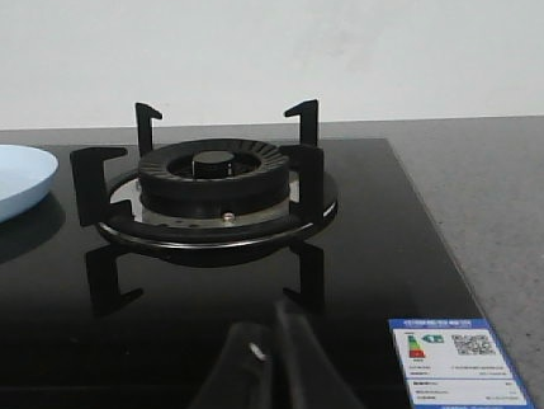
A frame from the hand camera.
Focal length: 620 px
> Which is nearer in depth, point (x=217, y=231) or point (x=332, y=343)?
point (x=332, y=343)
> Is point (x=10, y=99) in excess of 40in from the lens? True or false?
false
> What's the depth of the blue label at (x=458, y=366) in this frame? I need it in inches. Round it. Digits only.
10
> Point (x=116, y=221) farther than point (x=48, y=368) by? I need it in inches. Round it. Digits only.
5
